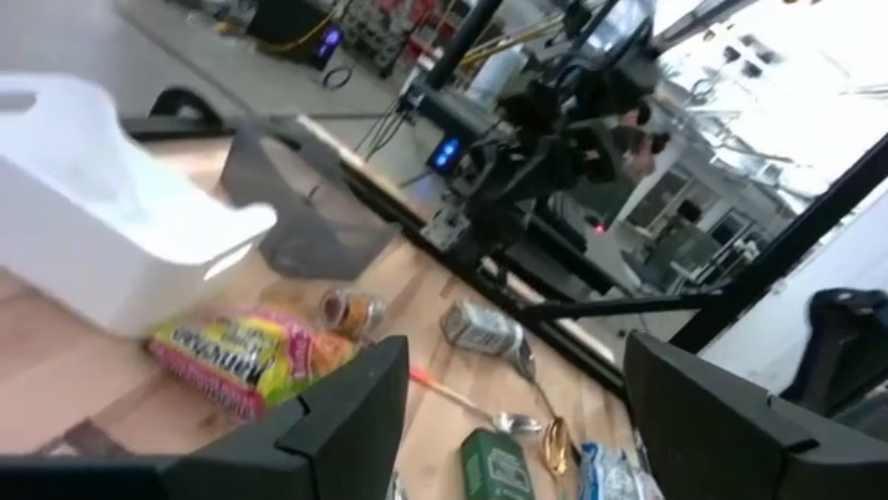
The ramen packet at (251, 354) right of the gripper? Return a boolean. false
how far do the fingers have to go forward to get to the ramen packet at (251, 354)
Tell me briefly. 17.9 cm more.
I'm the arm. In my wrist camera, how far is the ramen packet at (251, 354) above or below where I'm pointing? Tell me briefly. 10.4 cm down.
